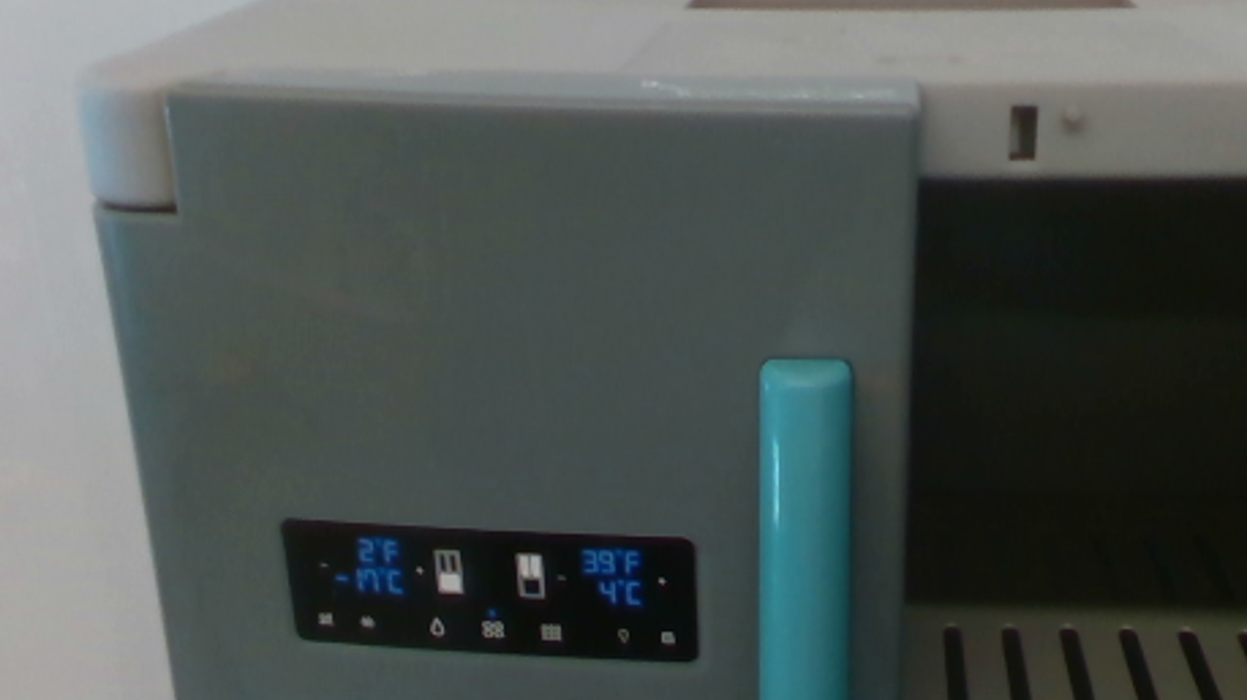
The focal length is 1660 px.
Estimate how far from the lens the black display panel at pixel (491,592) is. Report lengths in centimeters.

The black display panel at pixel (491,592) is at a depth of 33.0 cm.

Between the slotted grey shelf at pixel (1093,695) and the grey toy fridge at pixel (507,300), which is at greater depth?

Of the two, the slotted grey shelf at pixel (1093,695) and the grey toy fridge at pixel (507,300), the farther is the slotted grey shelf.

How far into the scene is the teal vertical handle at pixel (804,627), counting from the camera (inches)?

The estimated depth of the teal vertical handle at pixel (804,627) from the camera is 12.4 in.

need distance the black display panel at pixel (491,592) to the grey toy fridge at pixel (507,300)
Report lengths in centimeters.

Taking depth into account, the black display panel at pixel (491,592) and the grey toy fridge at pixel (507,300) are 6.1 cm apart.

